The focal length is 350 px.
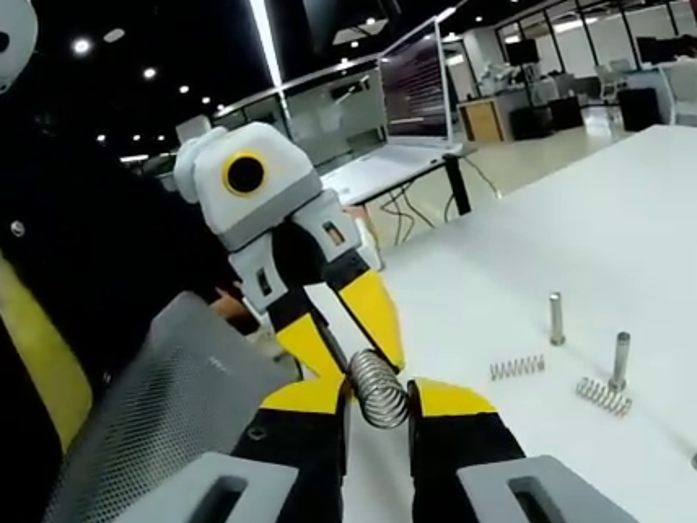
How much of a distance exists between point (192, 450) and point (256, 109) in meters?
5.894

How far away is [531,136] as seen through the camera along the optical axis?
13.668ft

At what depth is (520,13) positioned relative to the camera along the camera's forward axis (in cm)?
431.7

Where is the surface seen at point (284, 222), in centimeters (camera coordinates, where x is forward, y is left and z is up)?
(22.4, 4.2, 2.5)

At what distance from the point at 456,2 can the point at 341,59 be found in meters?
2.230

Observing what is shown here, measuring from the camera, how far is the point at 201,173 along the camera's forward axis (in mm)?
186

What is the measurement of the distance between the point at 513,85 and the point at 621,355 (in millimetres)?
5376

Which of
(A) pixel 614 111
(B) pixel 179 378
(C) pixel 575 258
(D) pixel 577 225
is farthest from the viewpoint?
(A) pixel 614 111

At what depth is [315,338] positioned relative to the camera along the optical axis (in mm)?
155

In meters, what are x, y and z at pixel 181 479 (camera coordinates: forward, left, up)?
(0.053, 0.034, -0.044)

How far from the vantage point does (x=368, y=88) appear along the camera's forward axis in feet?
16.379

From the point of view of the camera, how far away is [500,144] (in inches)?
175.76

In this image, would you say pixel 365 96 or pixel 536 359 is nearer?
pixel 536 359

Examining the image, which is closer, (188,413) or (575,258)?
(188,413)

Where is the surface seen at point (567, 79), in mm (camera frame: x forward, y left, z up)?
(4103, -3465, 2846)

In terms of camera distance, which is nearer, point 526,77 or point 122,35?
point 122,35

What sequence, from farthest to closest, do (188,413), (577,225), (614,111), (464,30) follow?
(464,30) → (614,111) → (577,225) → (188,413)

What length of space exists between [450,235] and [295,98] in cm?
530.5

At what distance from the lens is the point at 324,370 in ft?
0.470

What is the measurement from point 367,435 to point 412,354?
114 mm

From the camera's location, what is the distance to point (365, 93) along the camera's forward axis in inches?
197.95

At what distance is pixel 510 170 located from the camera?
3.270 meters

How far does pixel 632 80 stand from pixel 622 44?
5.177 feet
